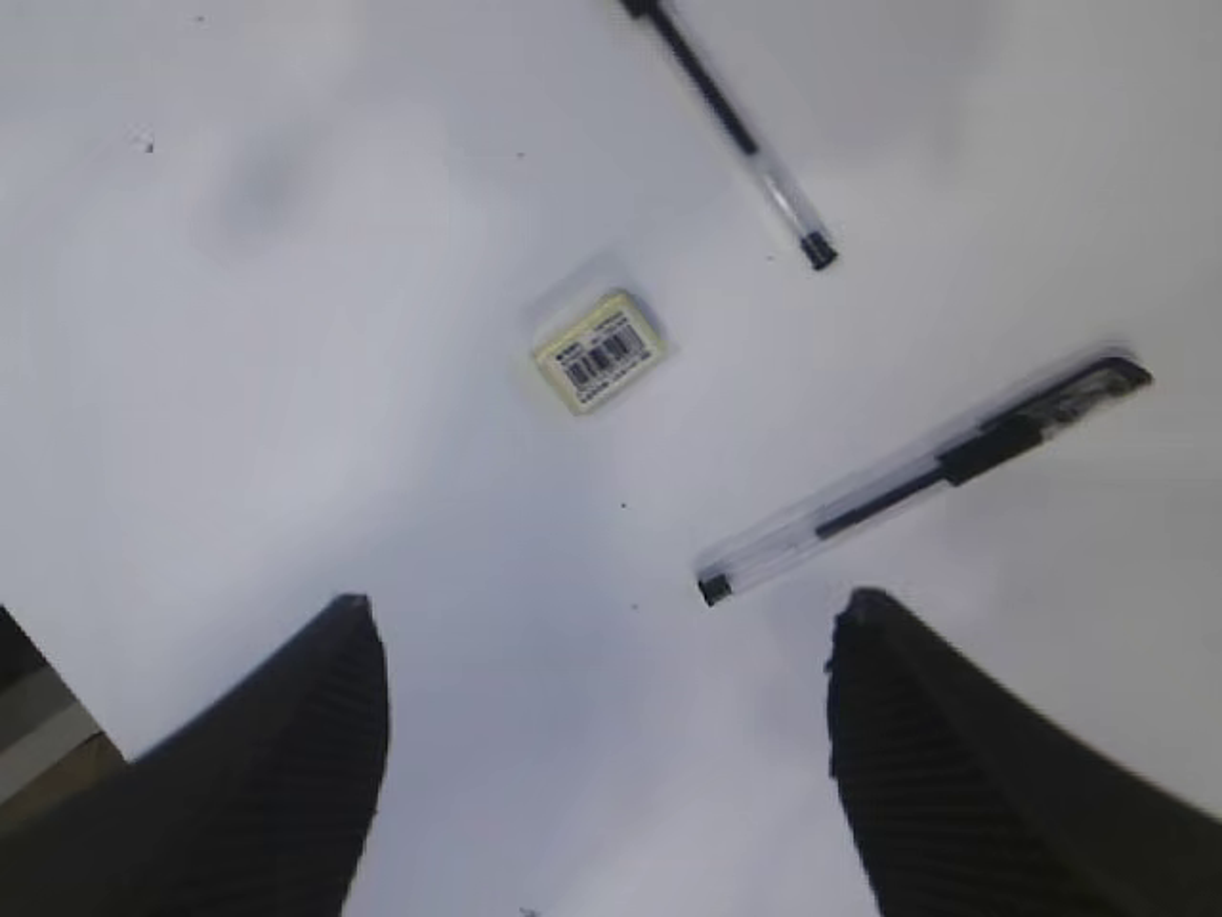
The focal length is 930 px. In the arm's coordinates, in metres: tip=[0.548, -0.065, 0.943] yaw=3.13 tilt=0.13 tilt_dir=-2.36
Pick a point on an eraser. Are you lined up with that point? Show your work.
Eraser: at (602, 350)
Spot straight below the gripper: (547, 347)
Gap right in the picture ≈ 0.015 m
Gap up in the picture ≈ -0.001 m
Picture right, in the arm's axes = (cos(yaw), sin(yaw)) = (cos(3.13), sin(3.13)) = (-1.000, 0.012)
Picture up, in the arm's axes = (-sin(yaw), cos(yaw)) = (-0.012, -1.000)
Move = gap right * picture right + gap up * picture up = 0.015 * (-1.000, 0.012) + (-0.001) * (-0.012, -1.000) = (-0.015, 0.001) m
Goal = tip + move = (0.548, -0.065) + (-0.015, 0.001) = (0.533, -0.064) m
Length of the move = sqrt((-0.015)^2 + 0.001^2) = 0.015 m
Lined up (within 0.02 m)? 0.015 < 0.02, so yes
